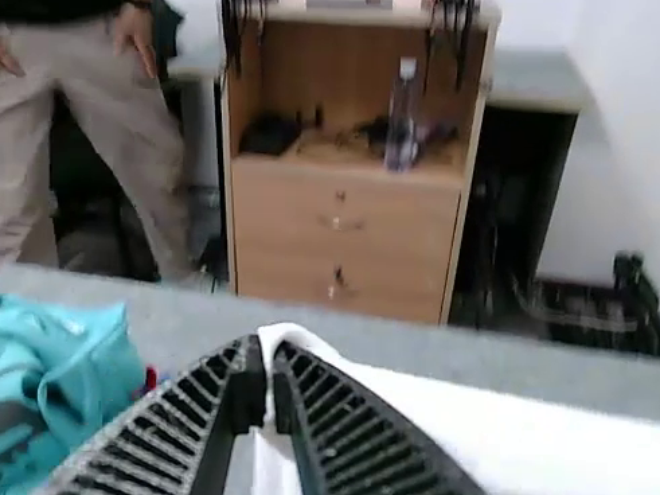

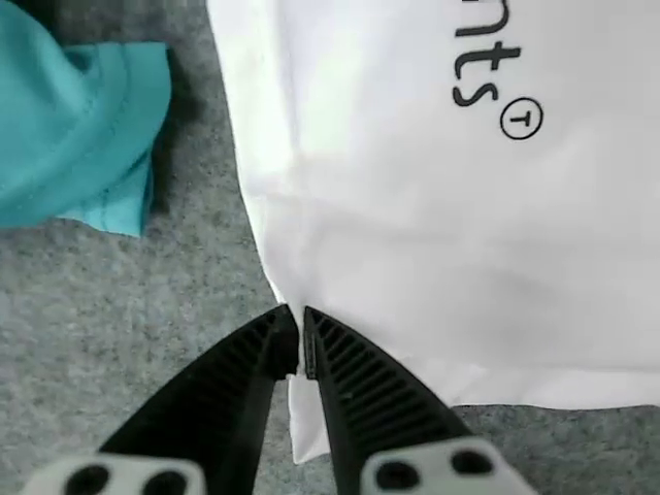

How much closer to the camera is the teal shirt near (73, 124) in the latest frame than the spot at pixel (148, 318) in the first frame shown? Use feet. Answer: 2ft
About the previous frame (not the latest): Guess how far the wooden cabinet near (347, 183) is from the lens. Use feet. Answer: 4ft
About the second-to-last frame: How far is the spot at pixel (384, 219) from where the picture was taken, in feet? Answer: 4ft
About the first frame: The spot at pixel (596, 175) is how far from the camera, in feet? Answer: 5ft
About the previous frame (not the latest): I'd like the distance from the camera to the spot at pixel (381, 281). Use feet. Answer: 4ft
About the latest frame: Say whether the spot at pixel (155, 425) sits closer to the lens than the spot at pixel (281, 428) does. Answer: yes
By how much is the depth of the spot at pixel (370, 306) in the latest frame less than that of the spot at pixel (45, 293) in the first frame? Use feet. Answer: 2ft
